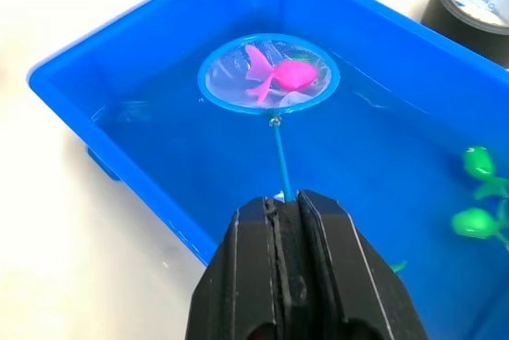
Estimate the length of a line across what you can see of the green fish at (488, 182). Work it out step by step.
True size: about 3.3 cm
Edges: (465, 157), (503, 198)
Size in pixels = sqrt((503 - 465)^2 + (198 - 157)^2) = 56 px
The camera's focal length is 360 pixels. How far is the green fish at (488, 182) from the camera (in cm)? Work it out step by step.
Distance = focal length * true size / size in pixels = 360 * 3.3 / 56 = 21.2 cm
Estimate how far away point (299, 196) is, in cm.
8.7
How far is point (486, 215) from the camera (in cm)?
20.4
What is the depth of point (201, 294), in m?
0.064
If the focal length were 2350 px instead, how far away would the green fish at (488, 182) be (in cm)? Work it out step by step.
Distance = focal length * true size / size in pixels = 2350 * 3.3 / 56 = 138.5 cm
